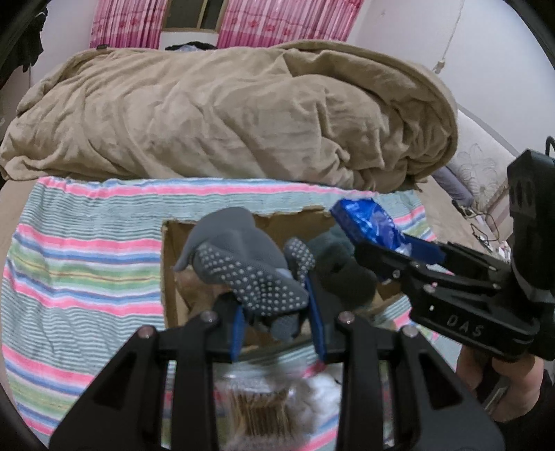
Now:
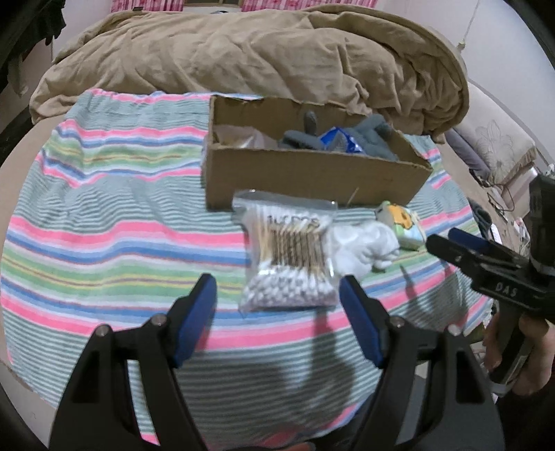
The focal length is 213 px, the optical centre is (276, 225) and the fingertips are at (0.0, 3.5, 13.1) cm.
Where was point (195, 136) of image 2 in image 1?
[154, 251]
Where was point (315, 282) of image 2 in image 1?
[282, 442]
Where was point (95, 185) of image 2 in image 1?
[68, 311]
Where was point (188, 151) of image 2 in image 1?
[152, 272]
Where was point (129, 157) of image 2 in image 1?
[93, 276]
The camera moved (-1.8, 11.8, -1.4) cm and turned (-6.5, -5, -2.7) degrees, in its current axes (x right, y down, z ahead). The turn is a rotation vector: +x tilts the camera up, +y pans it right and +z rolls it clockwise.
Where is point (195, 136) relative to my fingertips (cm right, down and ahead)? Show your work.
In image 1: (154, 251)
Lens distortion: too large to triangulate
Depth by eye ≈ 25.2 cm
Right of the camera ≈ -10.8 cm
Down from the camera ≈ -11.9 cm
From the fingertips = (right, down, depth) - fingertips = (-10.8, -11.9, 25.2) - (0.0, 3.5, 13.1) = (-10.8, -15.4, 12.1) cm
Is that point where the fingertips would close? no
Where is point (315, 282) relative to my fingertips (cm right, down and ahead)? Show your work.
In image 1: (282, 442)
Lens distortion: too large to triangulate
Depth by eye ≈ 13.0 cm
Right of the camera ≈ 2.5 cm
Down from the camera ≈ 3.6 cm
From the fingertips = (right, down, depth) - fingertips = (2.5, 3.6, 13.0) - (0.0, 3.5, 13.1) = (2.5, 0.1, -0.1) cm
Is that point where the fingertips would close? maybe
